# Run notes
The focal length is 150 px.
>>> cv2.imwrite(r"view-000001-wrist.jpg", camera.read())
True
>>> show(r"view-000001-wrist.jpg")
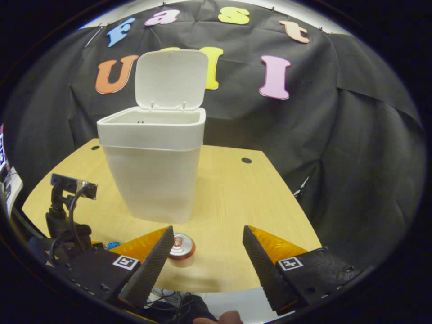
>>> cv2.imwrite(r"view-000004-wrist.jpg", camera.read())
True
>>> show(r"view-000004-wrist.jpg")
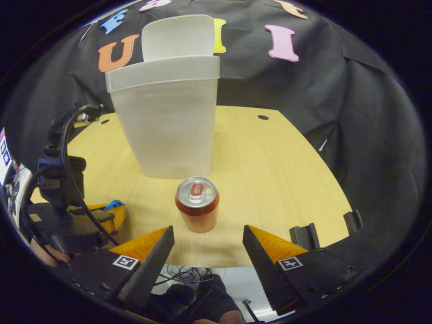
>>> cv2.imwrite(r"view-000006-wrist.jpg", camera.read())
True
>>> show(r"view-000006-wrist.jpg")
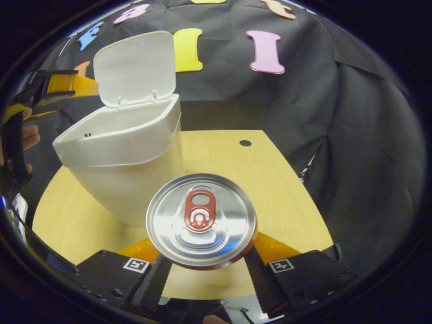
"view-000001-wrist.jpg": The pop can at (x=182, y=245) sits 20.0 centimeters from the camera.
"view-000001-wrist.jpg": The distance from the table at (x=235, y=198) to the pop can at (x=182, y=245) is 29.0 centimeters.
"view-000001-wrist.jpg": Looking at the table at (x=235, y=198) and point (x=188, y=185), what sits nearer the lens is point (x=188, y=185).
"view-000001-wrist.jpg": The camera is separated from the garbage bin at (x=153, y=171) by 23.2 centimeters.
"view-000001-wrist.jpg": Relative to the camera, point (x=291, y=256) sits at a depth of 7.0 centimeters.
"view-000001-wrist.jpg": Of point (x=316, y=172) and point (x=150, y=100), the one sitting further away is point (x=316, y=172).
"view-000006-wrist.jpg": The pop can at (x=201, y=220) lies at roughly 8.4 centimeters from the camera.
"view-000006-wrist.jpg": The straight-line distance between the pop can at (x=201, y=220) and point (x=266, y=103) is 69.8 centimeters.
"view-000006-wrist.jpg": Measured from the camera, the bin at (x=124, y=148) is 13.7 centimeters away.
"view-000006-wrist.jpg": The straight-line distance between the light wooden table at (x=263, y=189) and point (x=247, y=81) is 51.9 centimeters.
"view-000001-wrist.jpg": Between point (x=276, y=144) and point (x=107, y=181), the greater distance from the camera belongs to point (x=276, y=144).
